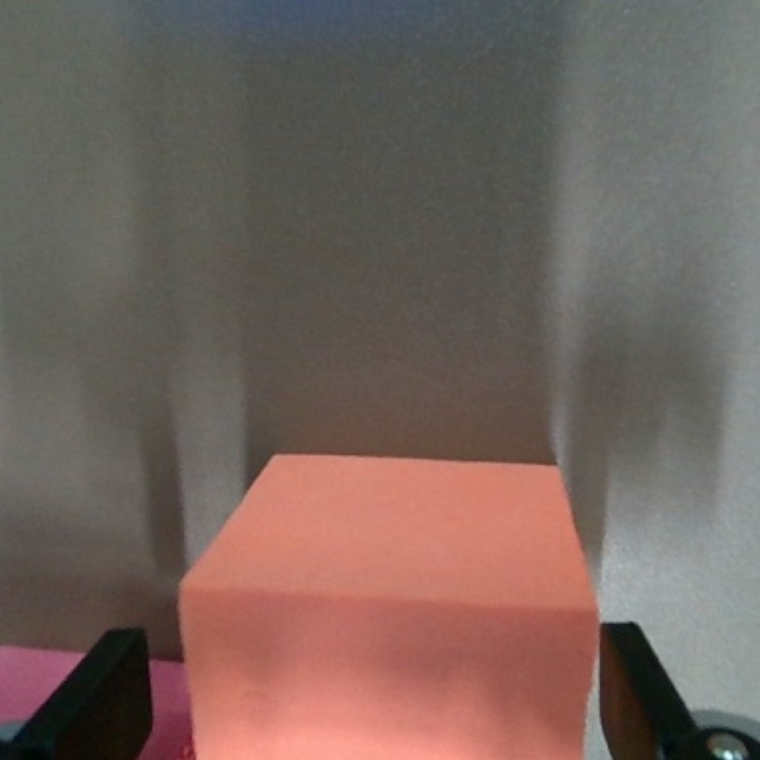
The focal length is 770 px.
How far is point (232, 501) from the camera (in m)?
0.173
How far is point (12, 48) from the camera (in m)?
0.156
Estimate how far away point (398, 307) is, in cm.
16.1
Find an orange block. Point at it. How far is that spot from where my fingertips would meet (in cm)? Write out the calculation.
Where the fingertips would meet: pixel (376, 634), depth ≈ 16.4 cm
Orange block: pixel (388, 614), depth ≈ 11.1 cm
Forward = object depth − fingertip depth = 11.1 − 16.4 = -5.3 cm
Right of the fingertips ≈ 0.5 cm
Down from the fingertips ≈ -2.2 cm
Distance = √(forward² + right² + down²) = √((-5.3)² + 0.5² + (-2.2)²) = 5.8 cm
